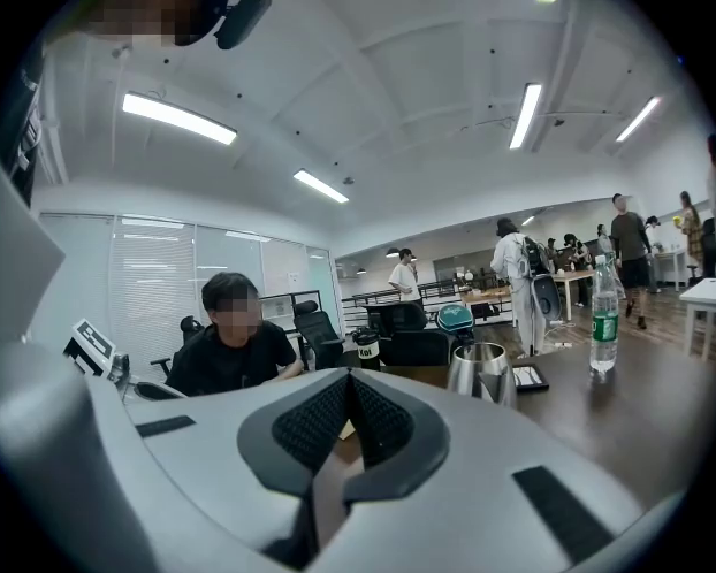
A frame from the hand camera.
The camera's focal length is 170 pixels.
What's the straight distance from point 227,186 over to point 260,159 in meters?
=> 0.75m
What's the straight distance from point 345,245 over to point 502,199 in meters?
=> 3.75m
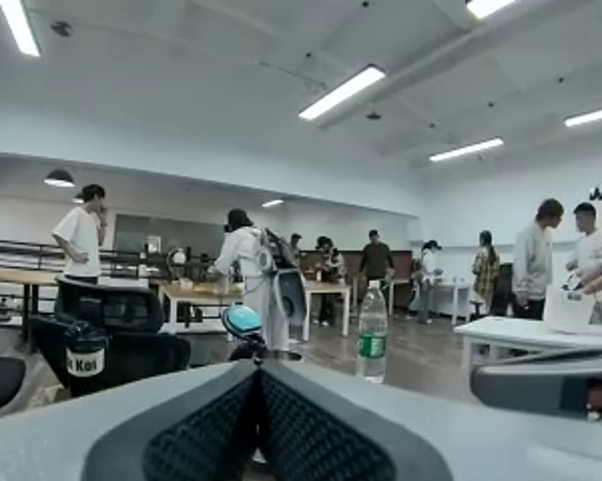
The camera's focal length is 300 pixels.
What's the straight distance from point 366,37 over to point 271,209 in meters?
=> 3.57m
What's the straight distance from point 490,71 over to point 456,219 in meters?
=> 2.99m
